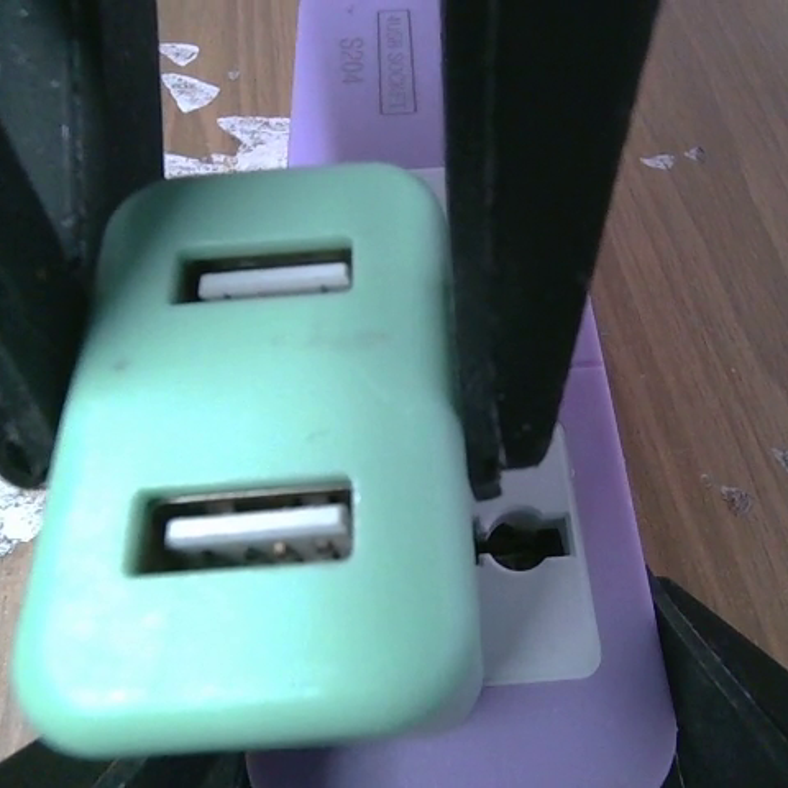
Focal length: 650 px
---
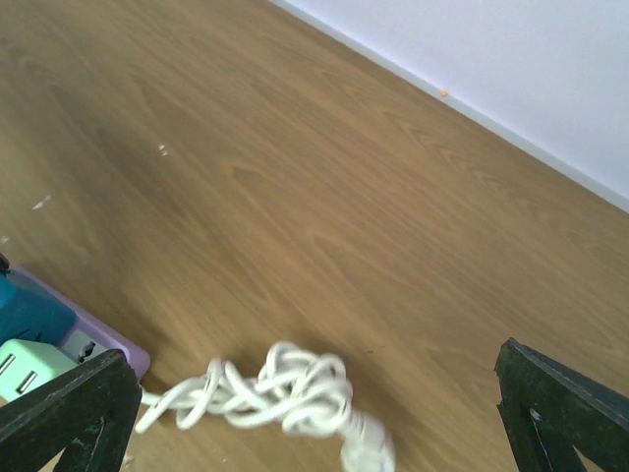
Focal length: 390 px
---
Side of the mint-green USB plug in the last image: left.
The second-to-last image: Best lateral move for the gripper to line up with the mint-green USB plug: left.
